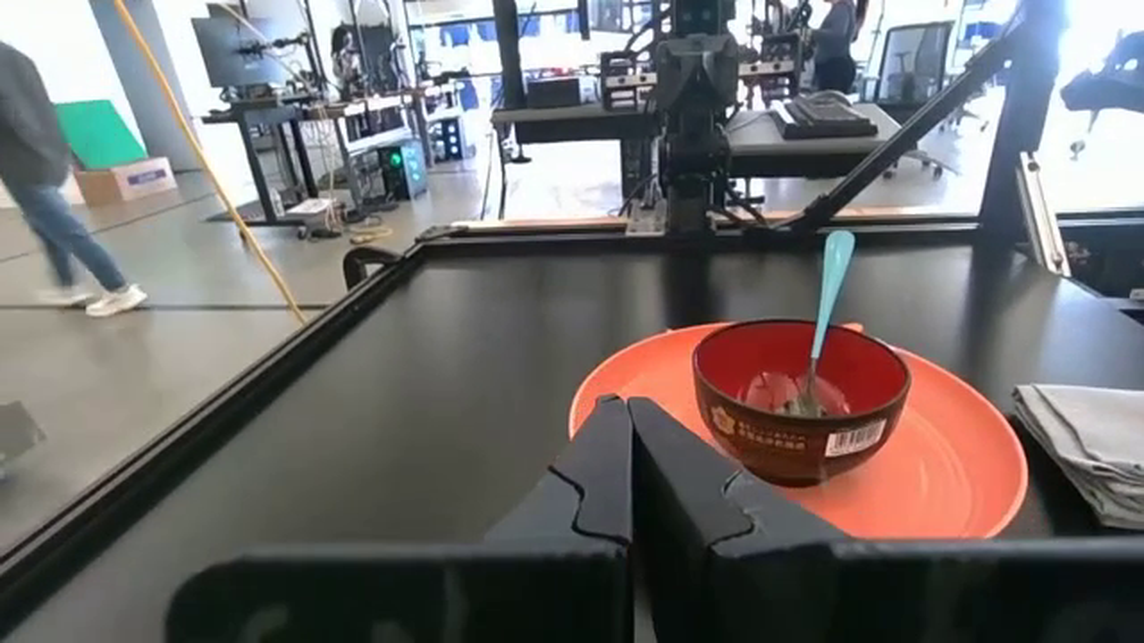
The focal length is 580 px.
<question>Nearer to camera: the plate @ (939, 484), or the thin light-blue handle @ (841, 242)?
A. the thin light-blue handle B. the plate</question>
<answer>B</answer>
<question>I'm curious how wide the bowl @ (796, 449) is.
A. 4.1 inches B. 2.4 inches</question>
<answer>A</answer>
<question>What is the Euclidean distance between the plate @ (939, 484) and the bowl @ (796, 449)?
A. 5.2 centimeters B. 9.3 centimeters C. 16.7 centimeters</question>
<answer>B</answer>
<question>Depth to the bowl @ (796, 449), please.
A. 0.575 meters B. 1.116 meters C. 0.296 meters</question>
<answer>C</answer>
